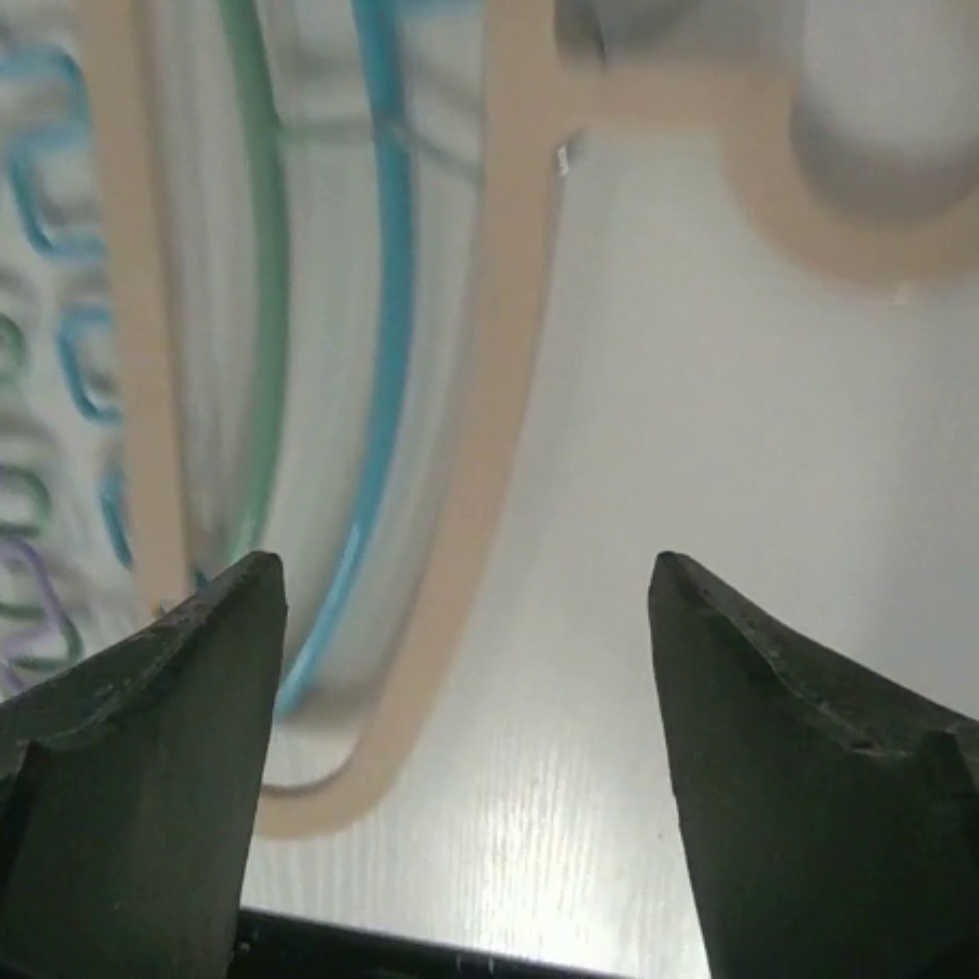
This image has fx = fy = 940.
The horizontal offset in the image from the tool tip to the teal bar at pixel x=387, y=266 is 2.2 centimeters to the left.
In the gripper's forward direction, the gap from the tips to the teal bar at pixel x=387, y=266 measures 11.1 centimeters.
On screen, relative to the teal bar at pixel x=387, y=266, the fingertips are lower.
